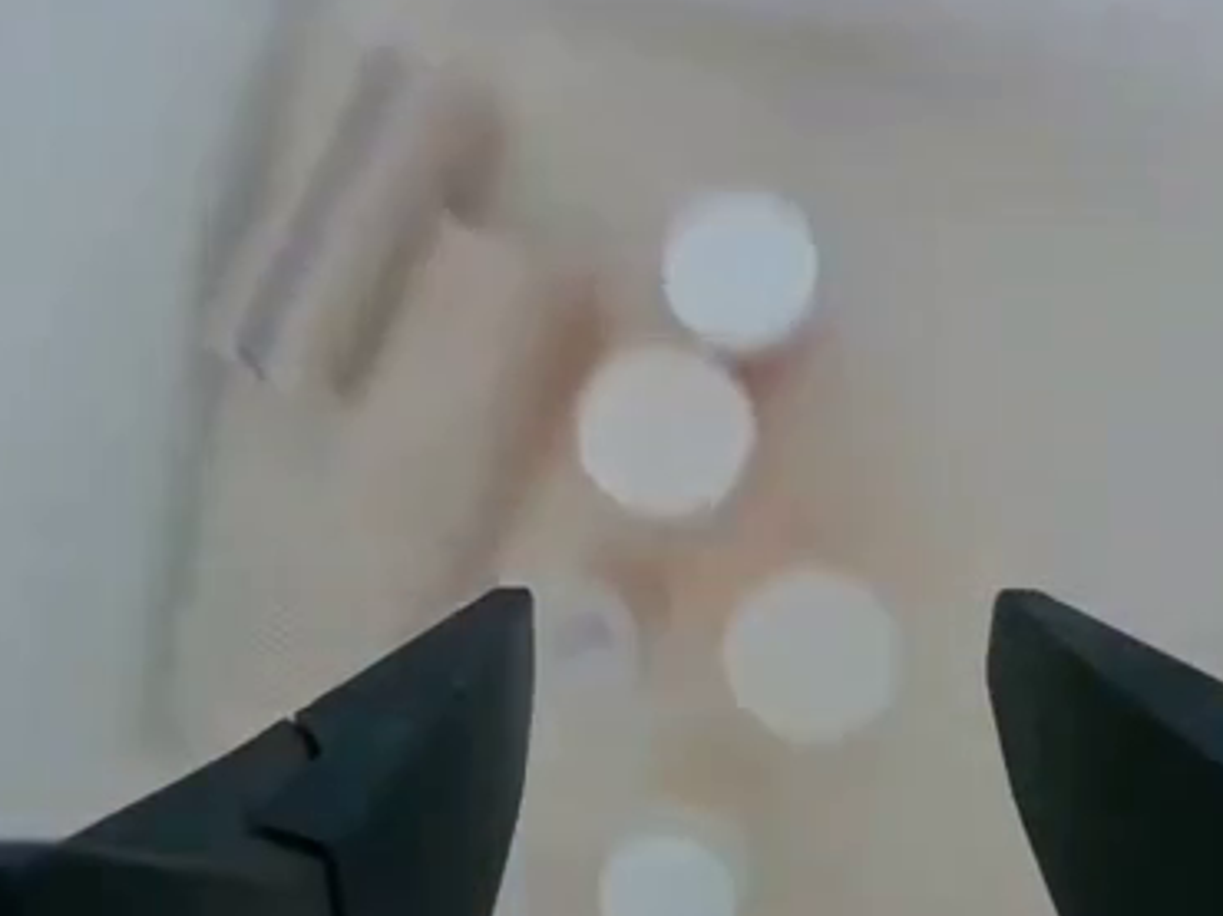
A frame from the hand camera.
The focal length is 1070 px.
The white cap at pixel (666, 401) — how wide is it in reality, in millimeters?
About 48 mm, judging by the image.
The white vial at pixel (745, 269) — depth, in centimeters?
Depth: 26.3 cm.
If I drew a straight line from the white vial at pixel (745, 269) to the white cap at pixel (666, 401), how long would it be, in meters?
~0.042 m
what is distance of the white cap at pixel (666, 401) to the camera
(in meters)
0.284 m or so.
